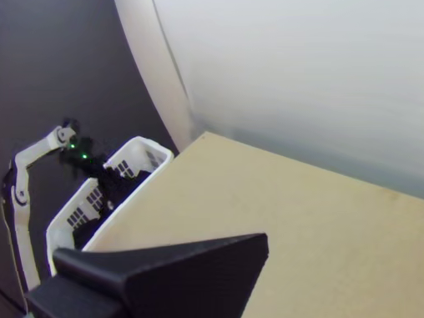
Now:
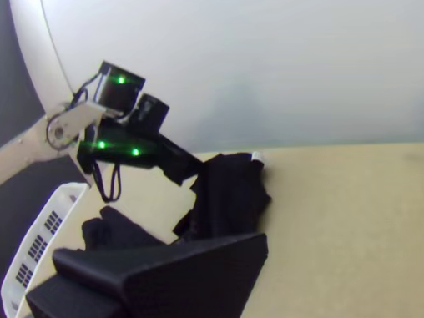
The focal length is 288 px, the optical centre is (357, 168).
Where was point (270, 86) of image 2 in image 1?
[418, 119]
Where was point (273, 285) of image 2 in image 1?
out of view
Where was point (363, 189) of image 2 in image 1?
out of view
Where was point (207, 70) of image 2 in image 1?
[347, 78]
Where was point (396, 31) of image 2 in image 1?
out of view
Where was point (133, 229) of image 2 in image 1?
hidden
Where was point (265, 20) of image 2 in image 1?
out of view
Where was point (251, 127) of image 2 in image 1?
[381, 149]
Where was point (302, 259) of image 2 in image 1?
out of view
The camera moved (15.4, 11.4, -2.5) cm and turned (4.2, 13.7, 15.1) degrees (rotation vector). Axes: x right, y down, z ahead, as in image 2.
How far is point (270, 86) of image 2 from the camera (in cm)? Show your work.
Same point in image 1: (418, 119)
Lens distortion: too large to triangulate
Estimated depth ≈ 58.6 cm
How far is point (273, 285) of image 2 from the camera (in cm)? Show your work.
Same point in image 1: out of view, so can't triangulate
Estimated depth ≈ 31.8 cm
